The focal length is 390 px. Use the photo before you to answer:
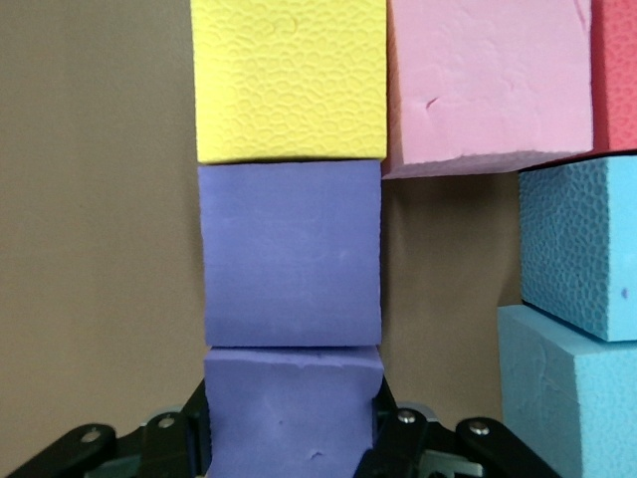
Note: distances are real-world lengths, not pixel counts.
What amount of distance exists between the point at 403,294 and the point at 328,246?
80 mm

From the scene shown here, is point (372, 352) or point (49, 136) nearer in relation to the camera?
point (372, 352)

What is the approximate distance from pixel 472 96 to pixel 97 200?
174 mm

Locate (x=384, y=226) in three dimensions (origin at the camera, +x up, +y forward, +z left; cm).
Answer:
(0.7, 18.4, -3.1)

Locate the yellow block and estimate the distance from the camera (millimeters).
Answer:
(290, 81), 118 millimeters

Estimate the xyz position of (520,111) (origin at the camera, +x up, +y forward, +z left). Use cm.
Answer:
(4.1, 12.0, -6.2)

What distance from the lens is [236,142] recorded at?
120mm

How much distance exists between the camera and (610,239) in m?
0.122

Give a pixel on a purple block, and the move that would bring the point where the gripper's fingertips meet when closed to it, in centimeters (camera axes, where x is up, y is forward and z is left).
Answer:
(294, 398), offset (0.8, -3.9, -0.2)

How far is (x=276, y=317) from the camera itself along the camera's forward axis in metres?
0.123

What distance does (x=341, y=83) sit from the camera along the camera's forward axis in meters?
0.118

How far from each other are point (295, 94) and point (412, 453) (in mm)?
104

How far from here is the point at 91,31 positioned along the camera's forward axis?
18.2cm

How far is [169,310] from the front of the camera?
192 mm

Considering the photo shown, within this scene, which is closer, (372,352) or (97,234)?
(372,352)

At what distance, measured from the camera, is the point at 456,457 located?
102 mm

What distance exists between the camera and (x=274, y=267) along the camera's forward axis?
121mm

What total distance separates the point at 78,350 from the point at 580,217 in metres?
0.235
